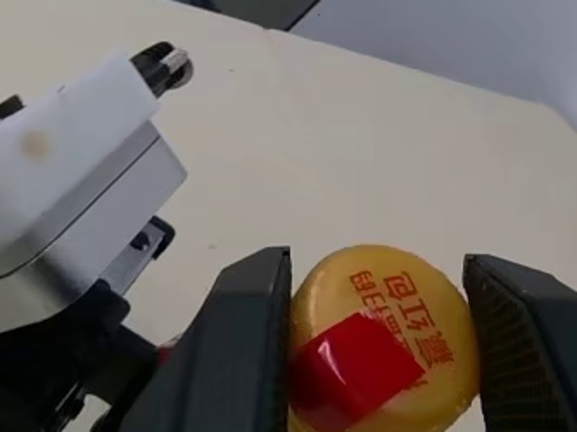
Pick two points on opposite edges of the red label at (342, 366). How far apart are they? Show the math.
Real size ~ 1.1 cm
Edge pixels: (322, 335), (373, 411)
Size in pixels = sqrt((373 - 322)**2 + (411 - 335)**2) = 92 px
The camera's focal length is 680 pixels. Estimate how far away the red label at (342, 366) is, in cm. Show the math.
Depth = focal length * real size / size in pixels = 680 * 1.1 / 92 = 8.1 cm
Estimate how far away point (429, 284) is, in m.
0.09
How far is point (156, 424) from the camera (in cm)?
6.4
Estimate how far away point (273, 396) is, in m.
0.07
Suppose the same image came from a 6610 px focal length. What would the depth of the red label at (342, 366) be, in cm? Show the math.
Depth = focal length * real size / size in pixels = 6610 * 1.1 / 92 = 79.0 cm
